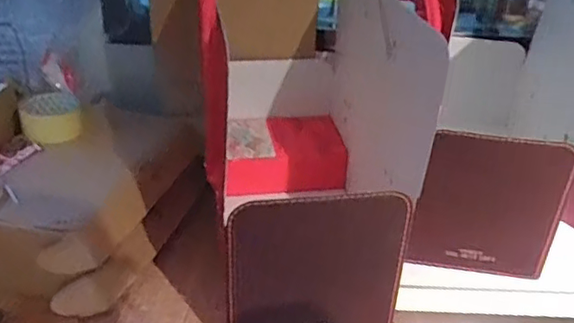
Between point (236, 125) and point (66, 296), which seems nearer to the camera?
point (66, 296)

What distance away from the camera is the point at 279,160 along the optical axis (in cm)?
80.5

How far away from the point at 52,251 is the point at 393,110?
0.425 metres

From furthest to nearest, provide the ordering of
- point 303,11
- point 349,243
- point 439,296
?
1. point 439,296
2. point 303,11
3. point 349,243

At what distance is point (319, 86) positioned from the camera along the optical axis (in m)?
0.852

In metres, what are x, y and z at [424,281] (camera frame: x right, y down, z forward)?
(0.198, 0.173, 0.831)

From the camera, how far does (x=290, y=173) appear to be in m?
0.817

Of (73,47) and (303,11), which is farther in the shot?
(73,47)

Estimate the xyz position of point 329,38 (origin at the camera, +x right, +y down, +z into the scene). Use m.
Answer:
(0.075, -0.215, 1.006)

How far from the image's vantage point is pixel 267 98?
91.6cm

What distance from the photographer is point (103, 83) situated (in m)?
0.993

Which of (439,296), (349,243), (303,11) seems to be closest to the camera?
(349,243)

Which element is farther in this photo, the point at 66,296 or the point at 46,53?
the point at 46,53

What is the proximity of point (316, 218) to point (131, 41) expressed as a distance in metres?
0.520

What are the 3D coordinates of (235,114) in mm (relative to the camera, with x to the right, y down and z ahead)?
(-85, -78, 949)

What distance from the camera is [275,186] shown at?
0.817 metres

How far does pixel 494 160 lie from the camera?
747mm

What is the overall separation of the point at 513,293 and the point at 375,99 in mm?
367

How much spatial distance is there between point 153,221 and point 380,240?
331 millimetres

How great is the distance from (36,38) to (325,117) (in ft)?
1.408

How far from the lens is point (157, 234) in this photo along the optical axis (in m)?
0.802

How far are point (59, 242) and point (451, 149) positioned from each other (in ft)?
1.588

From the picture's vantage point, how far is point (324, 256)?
66.2 cm
